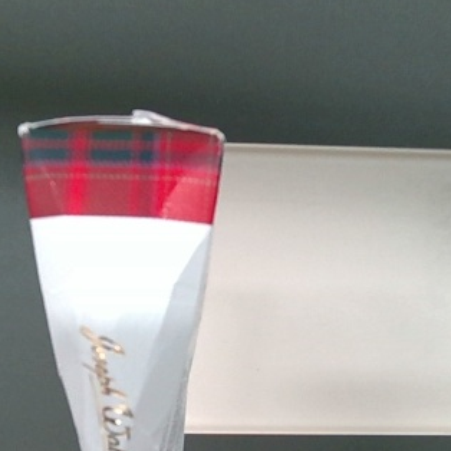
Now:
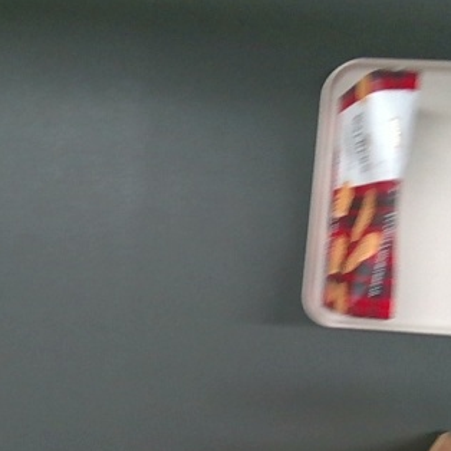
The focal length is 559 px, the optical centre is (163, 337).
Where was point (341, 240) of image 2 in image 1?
hidden
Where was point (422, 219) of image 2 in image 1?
[237, 308]
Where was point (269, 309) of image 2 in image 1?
hidden
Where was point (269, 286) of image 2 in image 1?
hidden
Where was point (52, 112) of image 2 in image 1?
out of view
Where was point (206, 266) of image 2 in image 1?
[3, 370]
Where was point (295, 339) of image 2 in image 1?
hidden
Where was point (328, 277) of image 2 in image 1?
hidden
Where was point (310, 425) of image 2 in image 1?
out of view
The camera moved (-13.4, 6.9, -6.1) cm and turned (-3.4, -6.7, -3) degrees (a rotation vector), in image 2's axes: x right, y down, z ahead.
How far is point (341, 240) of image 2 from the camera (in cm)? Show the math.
Same point in image 1: hidden, so can't triangulate
Depth by eye ≈ 54.6 cm
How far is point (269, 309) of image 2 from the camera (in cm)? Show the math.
Same point in image 1: hidden, so can't triangulate
Depth by eye ≈ 60.0 cm
